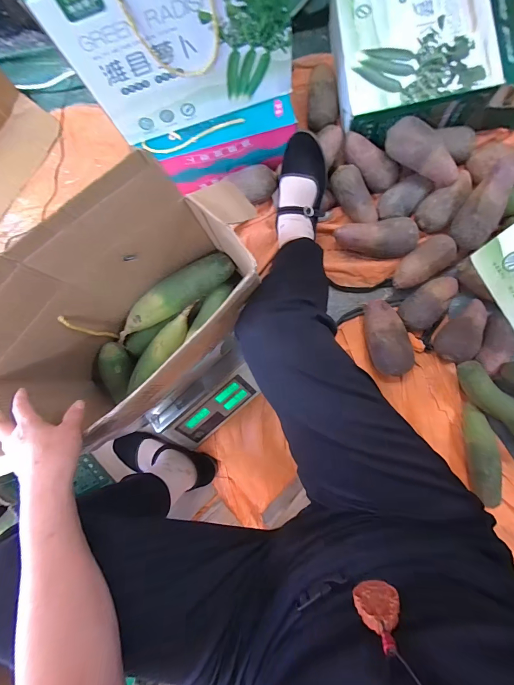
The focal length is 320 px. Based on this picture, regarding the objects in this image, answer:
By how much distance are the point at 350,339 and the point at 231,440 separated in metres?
0.353

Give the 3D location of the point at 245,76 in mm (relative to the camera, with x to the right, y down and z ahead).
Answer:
(-22, -487, 587)

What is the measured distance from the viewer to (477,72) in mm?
592

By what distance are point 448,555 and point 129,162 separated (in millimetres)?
488

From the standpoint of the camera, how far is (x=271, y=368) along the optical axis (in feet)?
1.184

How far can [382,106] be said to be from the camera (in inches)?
24.49

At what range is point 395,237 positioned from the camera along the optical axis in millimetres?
666

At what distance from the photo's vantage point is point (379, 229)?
0.673 metres

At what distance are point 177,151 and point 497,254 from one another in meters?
0.608

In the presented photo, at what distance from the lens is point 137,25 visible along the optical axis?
468 mm

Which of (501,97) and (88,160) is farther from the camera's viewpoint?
(88,160)

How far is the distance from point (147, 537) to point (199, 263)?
0.409 meters

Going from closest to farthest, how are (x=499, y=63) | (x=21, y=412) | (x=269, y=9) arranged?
(x=21, y=412), (x=269, y=9), (x=499, y=63)

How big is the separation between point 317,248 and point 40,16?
0.500 metres

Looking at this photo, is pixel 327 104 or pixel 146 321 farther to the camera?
pixel 327 104

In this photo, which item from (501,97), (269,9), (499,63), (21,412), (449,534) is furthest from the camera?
(501,97)

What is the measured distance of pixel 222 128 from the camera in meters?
0.663

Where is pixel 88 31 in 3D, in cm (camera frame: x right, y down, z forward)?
(-24.3, -44.9, 46.2)

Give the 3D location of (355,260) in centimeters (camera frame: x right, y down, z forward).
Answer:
(22.0, -18.3, 71.7)

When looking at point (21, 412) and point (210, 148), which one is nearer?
point (21, 412)

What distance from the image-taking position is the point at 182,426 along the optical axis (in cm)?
68.6

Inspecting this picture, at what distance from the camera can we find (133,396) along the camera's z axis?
38.4 cm

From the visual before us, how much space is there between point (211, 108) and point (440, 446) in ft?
2.741
